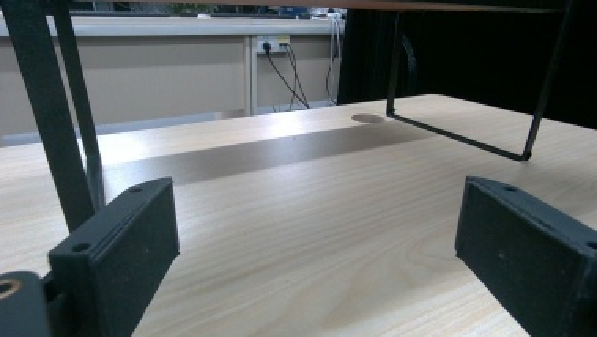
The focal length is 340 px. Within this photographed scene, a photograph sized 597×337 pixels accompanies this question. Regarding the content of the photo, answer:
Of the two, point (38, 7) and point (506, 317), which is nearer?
point (38, 7)

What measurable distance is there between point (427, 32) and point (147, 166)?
3.940 ft

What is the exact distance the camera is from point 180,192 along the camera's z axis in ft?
0.90

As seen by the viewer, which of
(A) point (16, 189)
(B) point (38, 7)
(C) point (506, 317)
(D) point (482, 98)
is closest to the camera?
(B) point (38, 7)

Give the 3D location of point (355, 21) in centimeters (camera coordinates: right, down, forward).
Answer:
(22.6, -59.1, 137.2)

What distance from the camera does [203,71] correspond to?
54.64 inches

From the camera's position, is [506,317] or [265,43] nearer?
[506,317]

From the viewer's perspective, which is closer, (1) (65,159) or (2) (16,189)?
(1) (65,159)

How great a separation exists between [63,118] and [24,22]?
37 millimetres

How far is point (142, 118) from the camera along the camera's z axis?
1.34 m

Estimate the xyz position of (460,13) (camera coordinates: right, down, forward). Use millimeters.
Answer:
(530, -508, 1126)

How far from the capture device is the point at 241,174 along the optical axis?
310mm

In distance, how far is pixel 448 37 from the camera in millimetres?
1176

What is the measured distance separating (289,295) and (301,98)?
157.2cm

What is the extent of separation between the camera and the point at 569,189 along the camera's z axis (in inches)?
12.00

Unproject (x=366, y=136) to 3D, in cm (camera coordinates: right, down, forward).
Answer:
(8.4, -4.0, 42.8)

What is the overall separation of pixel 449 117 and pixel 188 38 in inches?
43.70

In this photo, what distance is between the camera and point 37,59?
0.12 metres

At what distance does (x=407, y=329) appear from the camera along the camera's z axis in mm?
159

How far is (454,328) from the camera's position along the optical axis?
0.16 meters

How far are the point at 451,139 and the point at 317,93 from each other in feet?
4.43

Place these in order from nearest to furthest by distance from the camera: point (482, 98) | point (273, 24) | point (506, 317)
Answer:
point (506, 317)
point (482, 98)
point (273, 24)

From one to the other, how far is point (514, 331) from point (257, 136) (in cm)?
31.5
